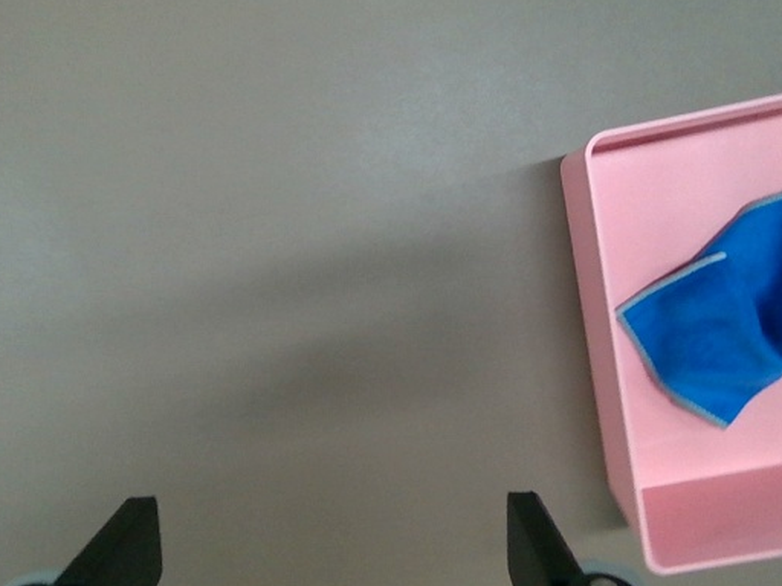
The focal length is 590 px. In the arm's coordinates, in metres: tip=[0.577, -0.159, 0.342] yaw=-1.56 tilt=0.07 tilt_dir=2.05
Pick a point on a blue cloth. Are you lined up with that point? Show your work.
Blue cloth: at (729, 322)
Spot straight below the gripper: (384, 297)
Gap right in the picture ~ 0.271 m
Gap up in the picture ~ -0.015 m
Picture right, in the arm's axes = (cos(yaw), sin(yaw)) = (cos(-1.56), sin(-1.56)) = (0.011, -1.000)
Picture up, in the arm's axes = (-sin(yaw), cos(yaw)) = (1.000, 0.011)
Move = gap right * picture right + gap up * picture up = 0.271 * (0.011, -1.000) + (-0.015) * (1.000, 0.011) = (-0.012, -0.271) m
New position = tip + move = (0.577, -0.159) + (-0.012, -0.271) = (0.565, -0.430) m
Length of the move = sqrt((-0.012)**2 + (-0.271)**2) = 0.271 m
Lined up (within 0.02 m)? 0.271 >= 0.02, so no
